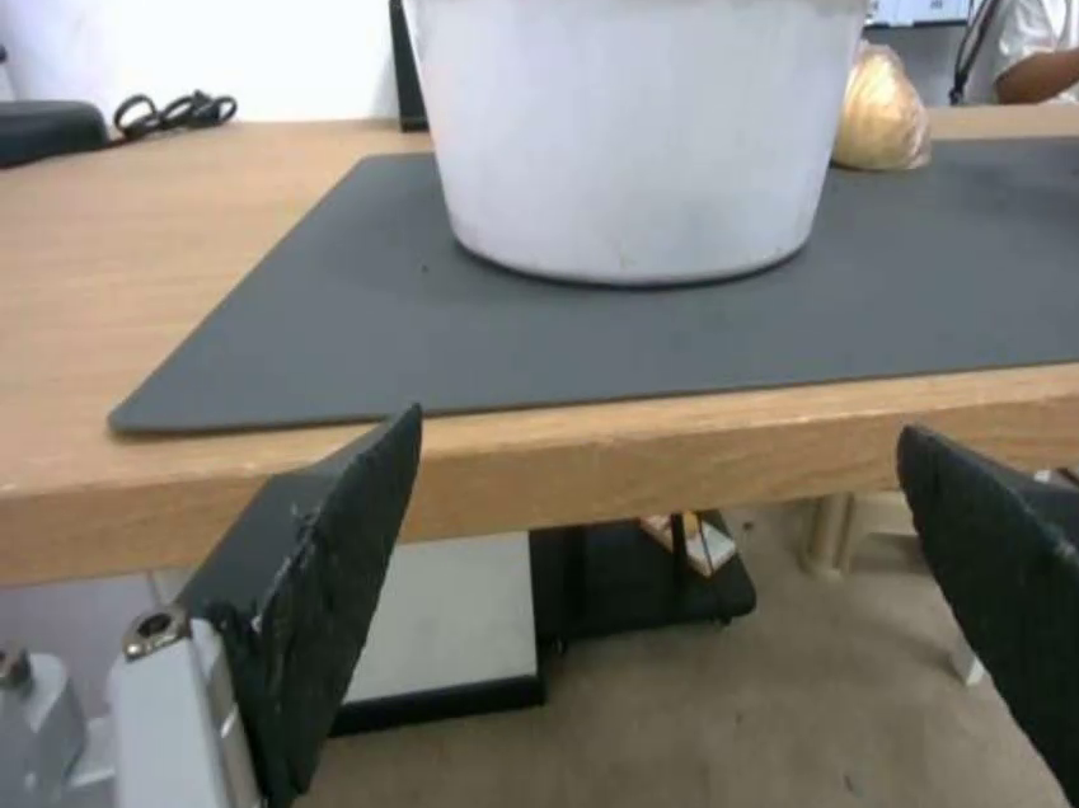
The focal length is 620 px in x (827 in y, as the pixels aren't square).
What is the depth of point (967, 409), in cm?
22.2
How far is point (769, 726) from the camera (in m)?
1.088
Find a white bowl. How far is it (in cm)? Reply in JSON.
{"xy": [633, 134], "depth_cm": 24.3}
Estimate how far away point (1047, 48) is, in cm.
178.0
